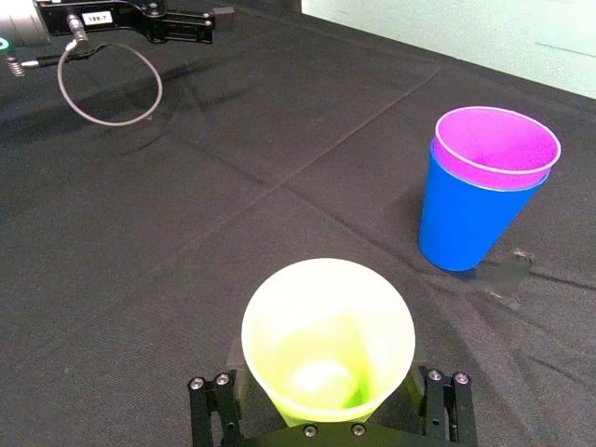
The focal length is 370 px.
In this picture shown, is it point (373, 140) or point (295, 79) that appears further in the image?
point (295, 79)

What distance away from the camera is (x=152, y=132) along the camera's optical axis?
38.0 cm

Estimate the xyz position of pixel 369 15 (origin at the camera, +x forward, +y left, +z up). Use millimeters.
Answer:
(835, -155, 491)

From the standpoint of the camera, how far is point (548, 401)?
0.635ft

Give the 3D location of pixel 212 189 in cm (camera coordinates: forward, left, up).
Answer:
(31.7, 7.7, 3.4)

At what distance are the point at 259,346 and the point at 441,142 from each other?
141mm

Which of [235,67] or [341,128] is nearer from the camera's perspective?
[341,128]

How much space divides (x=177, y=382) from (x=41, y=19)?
0.291 m

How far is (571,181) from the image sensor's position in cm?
31.4

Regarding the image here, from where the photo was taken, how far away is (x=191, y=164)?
1.124 ft

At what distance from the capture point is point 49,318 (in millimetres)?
234

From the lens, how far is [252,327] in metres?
0.151

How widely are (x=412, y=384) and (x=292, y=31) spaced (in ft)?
1.840

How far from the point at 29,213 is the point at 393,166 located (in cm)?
31.4

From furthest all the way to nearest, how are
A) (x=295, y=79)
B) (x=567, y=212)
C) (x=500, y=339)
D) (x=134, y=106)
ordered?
(x=295, y=79) > (x=134, y=106) > (x=567, y=212) > (x=500, y=339)

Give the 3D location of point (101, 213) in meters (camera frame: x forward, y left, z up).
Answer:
(0.299, 0.164, 0.013)

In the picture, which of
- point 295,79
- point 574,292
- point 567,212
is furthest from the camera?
point 295,79

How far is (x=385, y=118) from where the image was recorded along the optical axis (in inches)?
15.32

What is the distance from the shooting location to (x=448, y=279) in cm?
24.8

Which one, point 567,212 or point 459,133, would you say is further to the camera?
point 567,212

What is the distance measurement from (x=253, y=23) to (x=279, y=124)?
312 millimetres

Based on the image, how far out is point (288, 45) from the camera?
1.739 ft

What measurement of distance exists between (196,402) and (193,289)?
11.2 centimetres
